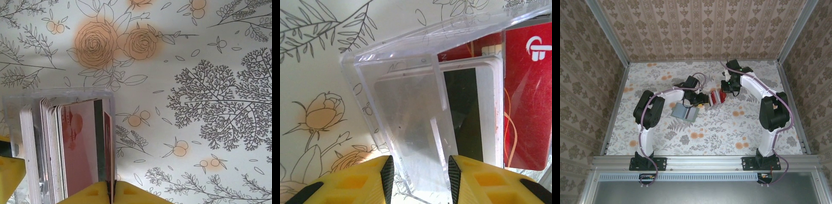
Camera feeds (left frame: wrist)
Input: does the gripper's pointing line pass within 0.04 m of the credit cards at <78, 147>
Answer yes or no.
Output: Yes
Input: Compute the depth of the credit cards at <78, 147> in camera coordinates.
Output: 0.135 m
